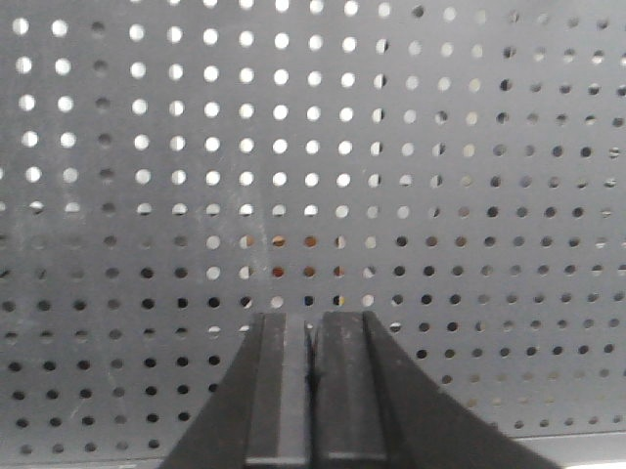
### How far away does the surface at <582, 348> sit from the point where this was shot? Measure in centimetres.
about 28.2 centimetres

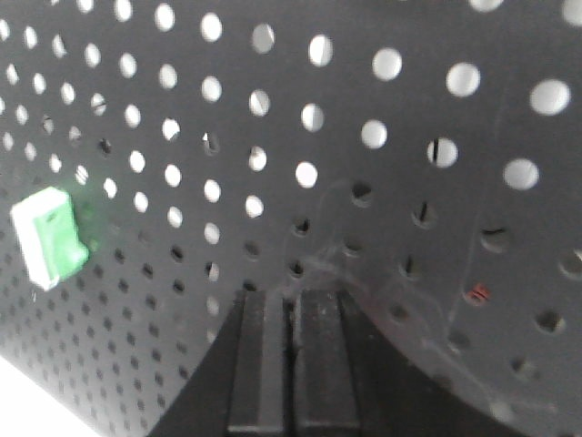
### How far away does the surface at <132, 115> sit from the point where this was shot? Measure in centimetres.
about 15.2 centimetres

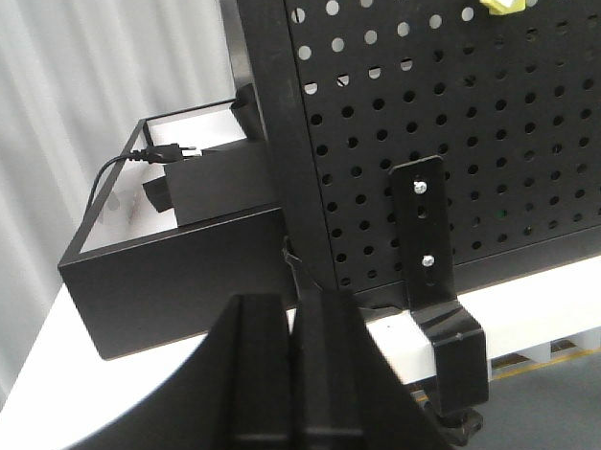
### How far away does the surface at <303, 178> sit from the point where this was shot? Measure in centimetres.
about 23.7 centimetres

